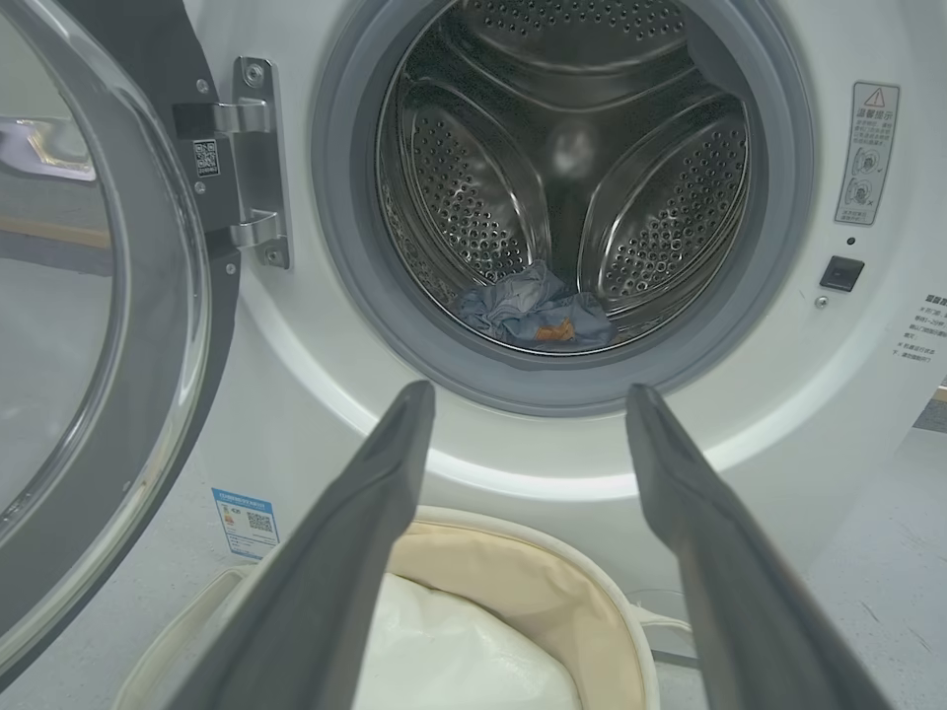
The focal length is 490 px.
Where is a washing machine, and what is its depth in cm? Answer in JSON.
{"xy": [770, 169], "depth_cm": 29.6}
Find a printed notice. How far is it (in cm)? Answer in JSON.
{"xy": [933, 321], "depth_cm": 31.6}
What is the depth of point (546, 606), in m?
0.467
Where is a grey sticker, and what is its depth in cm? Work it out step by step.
Position in the image: (876, 97)
Endpoints: (857, 224), (877, 84)
Apparent size = sqrt((877 - 857)^2 + (224 - 84)^2) = 141 px
True size: about 8.1 cm
Distance = focal length * true size / apparent size = 490 * 8.1 / 141 = 28.1 cm
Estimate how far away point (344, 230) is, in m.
0.359
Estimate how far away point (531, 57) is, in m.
0.598
